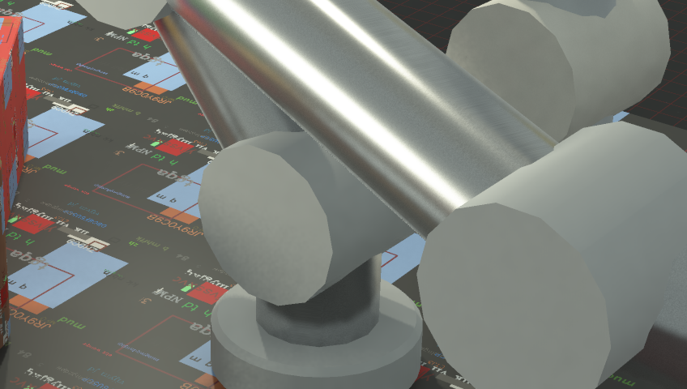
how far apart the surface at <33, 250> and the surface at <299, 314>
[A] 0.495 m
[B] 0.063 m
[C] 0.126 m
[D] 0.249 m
[D]
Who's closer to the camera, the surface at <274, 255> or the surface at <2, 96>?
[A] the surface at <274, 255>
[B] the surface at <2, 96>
[A]
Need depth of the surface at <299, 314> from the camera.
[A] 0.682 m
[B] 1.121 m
[B]
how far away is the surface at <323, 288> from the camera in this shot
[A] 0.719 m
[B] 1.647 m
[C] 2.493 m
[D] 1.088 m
[D]
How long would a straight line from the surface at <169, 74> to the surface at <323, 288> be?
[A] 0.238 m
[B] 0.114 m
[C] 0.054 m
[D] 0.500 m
[D]
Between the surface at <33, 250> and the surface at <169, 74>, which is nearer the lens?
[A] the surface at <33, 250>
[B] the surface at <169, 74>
[A]
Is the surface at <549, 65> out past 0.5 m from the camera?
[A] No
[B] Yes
[B]
